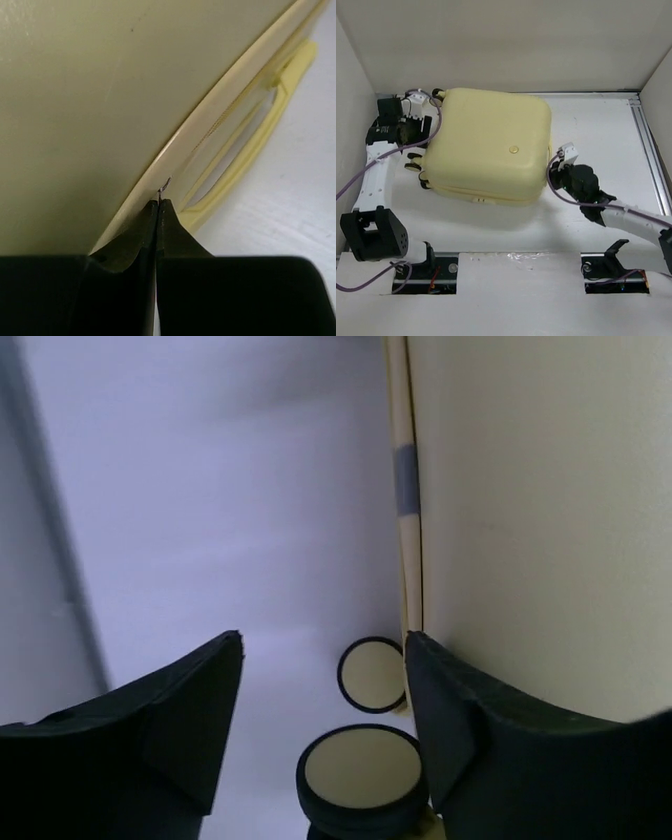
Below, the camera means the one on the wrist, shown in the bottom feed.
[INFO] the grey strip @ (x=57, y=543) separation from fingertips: 37.1 centimetres.
